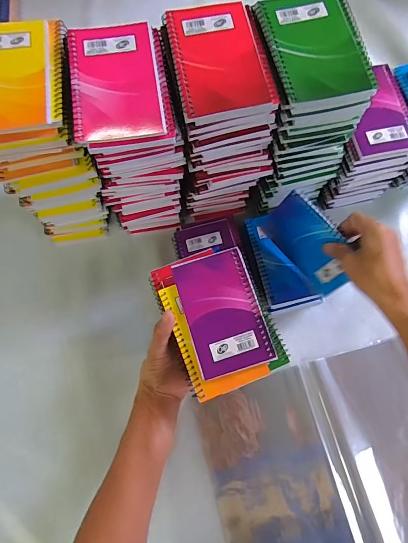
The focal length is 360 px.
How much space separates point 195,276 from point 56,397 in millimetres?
271

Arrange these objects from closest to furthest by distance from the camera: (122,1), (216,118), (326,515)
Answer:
(216,118), (326,515), (122,1)

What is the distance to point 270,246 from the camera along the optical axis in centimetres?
50.0

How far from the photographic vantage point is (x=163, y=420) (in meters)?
0.40

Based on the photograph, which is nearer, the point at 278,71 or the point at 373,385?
the point at 278,71

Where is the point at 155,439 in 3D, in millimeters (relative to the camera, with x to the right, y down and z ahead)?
(-52, 179, 378)

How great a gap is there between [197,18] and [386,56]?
465mm

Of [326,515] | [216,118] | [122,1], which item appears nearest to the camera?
[216,118]

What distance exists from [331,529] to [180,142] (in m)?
0.49

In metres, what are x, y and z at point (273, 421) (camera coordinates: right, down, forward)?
(0.095, 0.205, 0.485)

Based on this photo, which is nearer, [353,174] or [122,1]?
[353,174]

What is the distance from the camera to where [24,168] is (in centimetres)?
37.5

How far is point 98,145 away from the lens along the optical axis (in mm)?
328

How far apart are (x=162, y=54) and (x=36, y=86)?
4.94 inches

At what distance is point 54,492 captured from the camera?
0.46 metres

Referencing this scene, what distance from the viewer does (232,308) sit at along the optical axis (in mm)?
391

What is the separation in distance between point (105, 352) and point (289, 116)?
15.18 inches

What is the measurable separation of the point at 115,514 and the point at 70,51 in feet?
1.46

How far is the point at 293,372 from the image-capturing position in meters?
0.50

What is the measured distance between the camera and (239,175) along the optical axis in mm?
452

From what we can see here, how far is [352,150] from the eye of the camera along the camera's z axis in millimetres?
447

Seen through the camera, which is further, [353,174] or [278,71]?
[353,174]

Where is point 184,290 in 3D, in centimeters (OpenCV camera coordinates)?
(-2.2, 2.2, 40.2)
